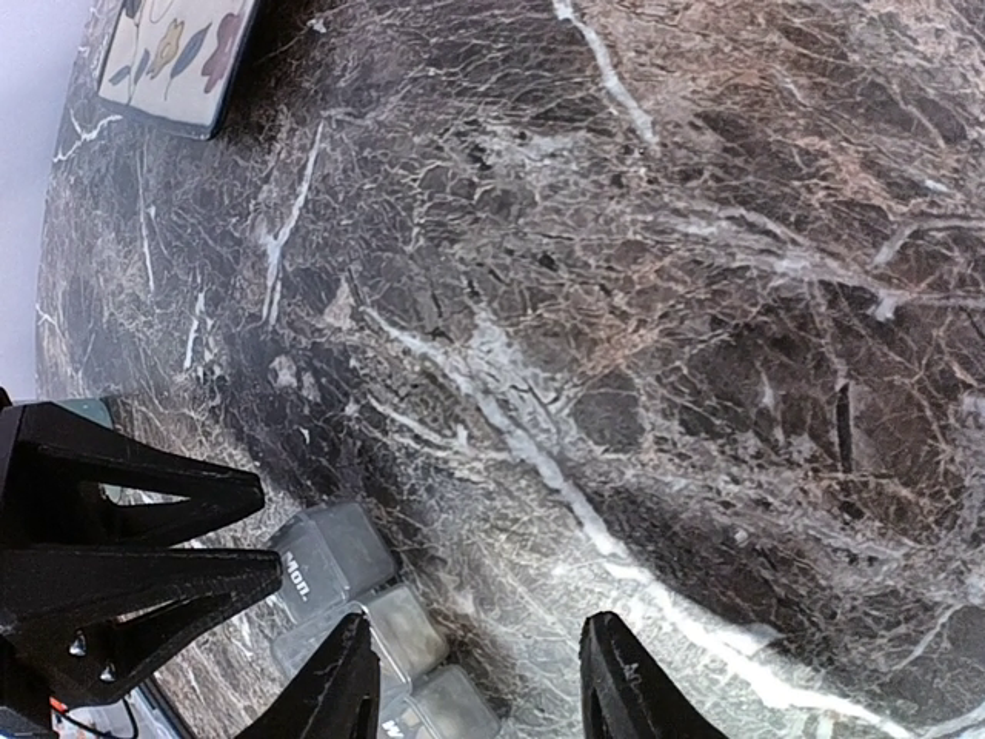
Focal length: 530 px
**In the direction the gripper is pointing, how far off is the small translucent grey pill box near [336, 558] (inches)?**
Roughly 1.4 inches.

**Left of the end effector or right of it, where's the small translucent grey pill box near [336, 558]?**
Left.

